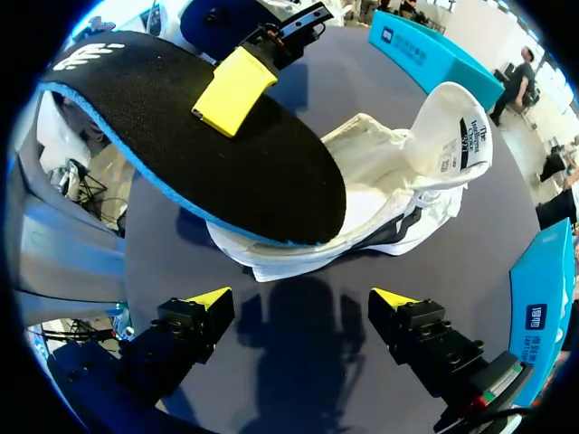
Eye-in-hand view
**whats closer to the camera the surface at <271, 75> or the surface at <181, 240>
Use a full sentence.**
Looking at the surface at <271, 75> and the surface at <181, 240>, the camera sits closer to the surface at <271, 75>.

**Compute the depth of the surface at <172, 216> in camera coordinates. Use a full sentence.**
Along the camera's viewing axis, the surface at <172, 216> is 21.4 centimetres out.

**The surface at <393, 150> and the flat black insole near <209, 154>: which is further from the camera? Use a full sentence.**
Looking at the surface at <393, 150> and the flat black insole near <209, 154>, the one further back is the surface at <393, 150>.

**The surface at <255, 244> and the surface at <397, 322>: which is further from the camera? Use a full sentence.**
Of the surface at <255, 244> and the surface at <397, 322>, the one with the larger depth is the surface at <255, 244>.

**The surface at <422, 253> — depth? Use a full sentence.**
From the lens, the surface at <422, 253> is about 20.0 centimetres away.

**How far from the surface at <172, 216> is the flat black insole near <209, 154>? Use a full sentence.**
The distance of the flat black insole near <209, 154> from the surface at <172, 216> is about 20.8 centimetres.

